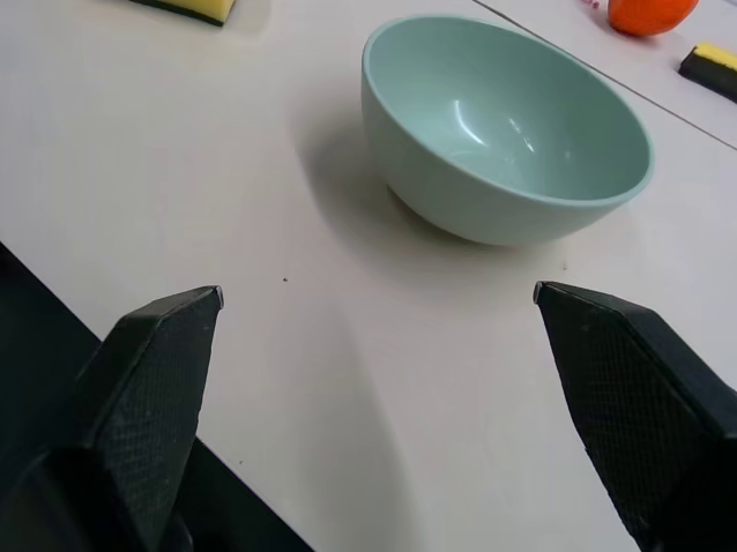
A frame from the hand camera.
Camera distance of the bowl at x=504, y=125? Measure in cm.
25.8 centimeters.
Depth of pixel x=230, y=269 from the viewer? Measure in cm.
18.8 centimeters.
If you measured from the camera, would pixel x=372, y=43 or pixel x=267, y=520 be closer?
Pixel x=267, y=520.
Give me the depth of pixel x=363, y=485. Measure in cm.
14.8 centimeters.
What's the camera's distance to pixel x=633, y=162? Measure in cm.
20.5 centimeters.
